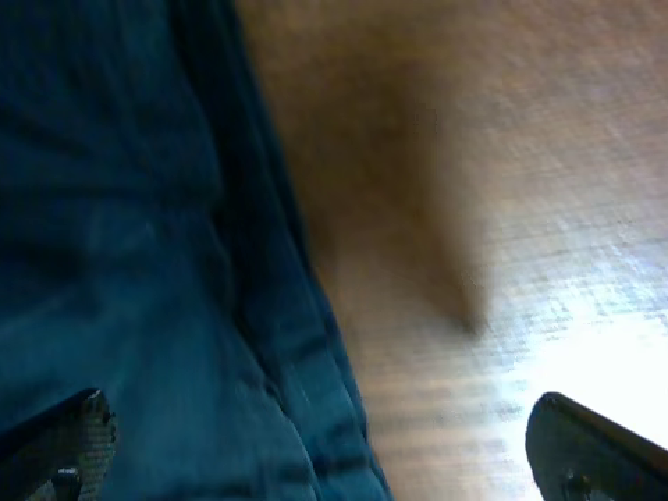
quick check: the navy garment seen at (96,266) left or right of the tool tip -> Hmm, left.
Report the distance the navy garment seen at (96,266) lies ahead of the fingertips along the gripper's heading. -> 0.033 m or so.
